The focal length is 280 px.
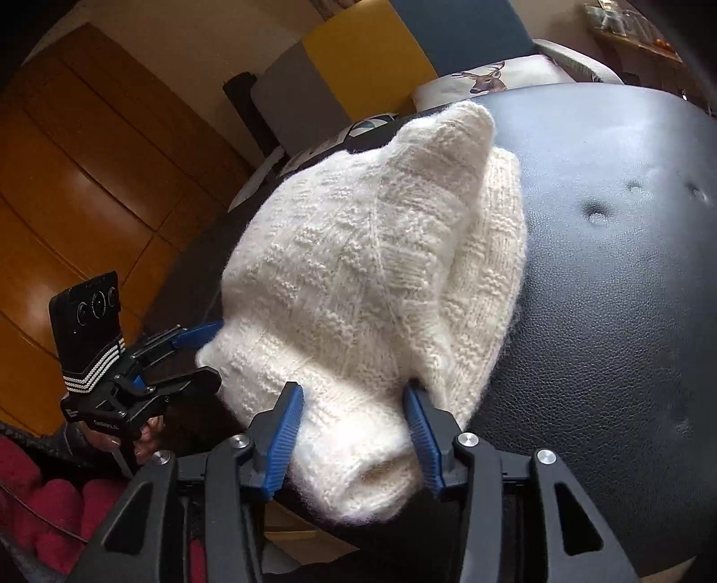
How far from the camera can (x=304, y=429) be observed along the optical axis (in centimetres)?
11.1

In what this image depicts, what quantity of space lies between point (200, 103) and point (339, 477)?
1.940 meters

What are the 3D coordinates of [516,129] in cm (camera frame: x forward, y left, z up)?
(21.1, -17.7, 19.9)

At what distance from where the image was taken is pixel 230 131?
1325mm

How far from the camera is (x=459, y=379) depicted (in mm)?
111

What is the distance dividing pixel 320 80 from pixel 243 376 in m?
1.130

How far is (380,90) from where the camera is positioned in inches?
29.59

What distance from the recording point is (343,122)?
902mm

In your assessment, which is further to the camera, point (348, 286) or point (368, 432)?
point (348, 286)

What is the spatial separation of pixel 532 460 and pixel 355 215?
0.428ft

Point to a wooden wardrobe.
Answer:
[89, 157]

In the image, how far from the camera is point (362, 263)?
0.123 meters

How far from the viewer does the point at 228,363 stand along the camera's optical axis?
16.8 centimetres

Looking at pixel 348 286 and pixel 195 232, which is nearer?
pixel 348 286

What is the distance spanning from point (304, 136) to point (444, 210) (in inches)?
46.50

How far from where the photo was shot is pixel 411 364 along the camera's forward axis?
4.32 inches

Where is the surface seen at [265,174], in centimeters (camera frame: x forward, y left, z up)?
(101.7, 36.6, 58.6)

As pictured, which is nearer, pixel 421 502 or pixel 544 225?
pixel 421 502

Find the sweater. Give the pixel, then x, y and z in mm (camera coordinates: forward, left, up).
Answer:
(368, 250), at (122, -7, 28)
